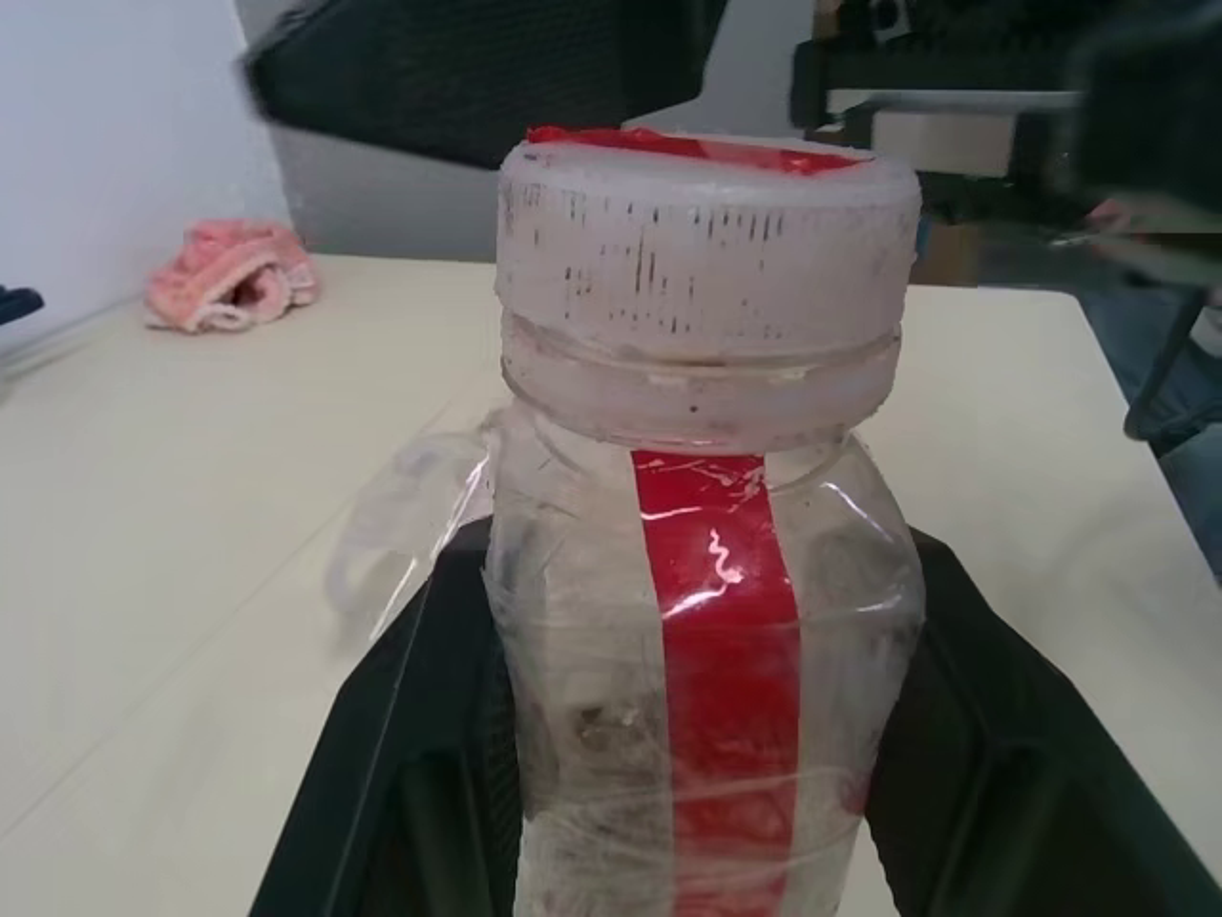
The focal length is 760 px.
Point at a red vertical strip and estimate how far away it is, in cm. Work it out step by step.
Pixel: (728, 606)
Opposite edges: (667, 687), (798, 675)
Span in pixels = √((798 - 667)² + (687 - 675)²) = 132 px
Actual span ≈ 1.1 cm
Depth = focal length × actual span / span in pixels = 760 × 1.1 / 132 = 6.3 cm
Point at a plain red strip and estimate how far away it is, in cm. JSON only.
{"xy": [638, 138], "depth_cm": 6.5}
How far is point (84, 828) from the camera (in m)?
0.239
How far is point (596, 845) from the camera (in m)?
0.072
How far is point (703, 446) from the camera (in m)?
0.061
